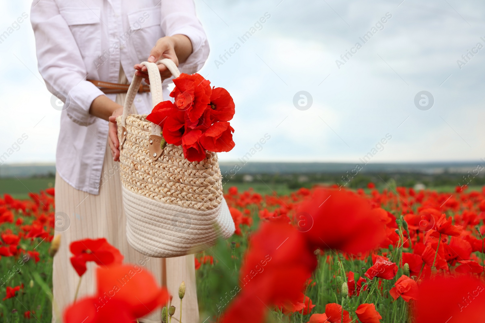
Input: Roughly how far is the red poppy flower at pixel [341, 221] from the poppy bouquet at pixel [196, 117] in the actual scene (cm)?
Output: ~55.9 centimeters
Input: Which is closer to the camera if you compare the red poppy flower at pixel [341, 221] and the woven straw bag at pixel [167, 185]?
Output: It looks like the red poppy flower is nearer.
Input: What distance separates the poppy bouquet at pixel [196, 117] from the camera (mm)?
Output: The poppy bouquet at pixel [196, 117] sits about 960 millimeters away.
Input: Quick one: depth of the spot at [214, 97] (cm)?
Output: 97.6 centimeters from the camera.
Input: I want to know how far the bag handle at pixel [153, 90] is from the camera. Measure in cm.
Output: I'd say 108.8 centimeters.
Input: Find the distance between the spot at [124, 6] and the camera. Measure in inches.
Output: About 60.8 inches from the camera.
